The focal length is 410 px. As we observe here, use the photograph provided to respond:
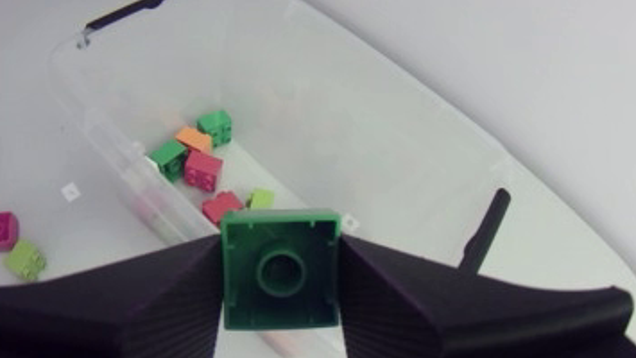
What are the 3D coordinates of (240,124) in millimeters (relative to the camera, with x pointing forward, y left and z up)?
(407, 78, 55)

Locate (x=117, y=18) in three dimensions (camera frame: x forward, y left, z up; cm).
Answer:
(24.0, 13.7, 10.8)

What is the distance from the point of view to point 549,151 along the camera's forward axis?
1.686 feet

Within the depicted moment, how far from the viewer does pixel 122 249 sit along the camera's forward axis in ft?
1.100

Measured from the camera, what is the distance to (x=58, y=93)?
209mm

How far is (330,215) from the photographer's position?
103 mm

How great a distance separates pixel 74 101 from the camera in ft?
0.662

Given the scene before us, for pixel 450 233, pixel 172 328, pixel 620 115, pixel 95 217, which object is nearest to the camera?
pixel 172 328

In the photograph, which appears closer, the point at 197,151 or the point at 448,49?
the point at 197,151

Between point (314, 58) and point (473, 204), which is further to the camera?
point (314, 58)

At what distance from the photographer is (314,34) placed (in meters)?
0.301

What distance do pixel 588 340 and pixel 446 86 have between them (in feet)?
1.861

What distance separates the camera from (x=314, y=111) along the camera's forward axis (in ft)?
1.123

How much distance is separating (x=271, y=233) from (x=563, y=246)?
51.1 centimetres

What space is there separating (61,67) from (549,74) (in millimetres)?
525

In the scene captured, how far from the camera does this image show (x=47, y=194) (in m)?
0.338

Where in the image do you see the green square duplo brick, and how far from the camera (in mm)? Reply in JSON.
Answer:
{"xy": [280, 271], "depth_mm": 105}

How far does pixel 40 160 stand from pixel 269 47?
26.7cm
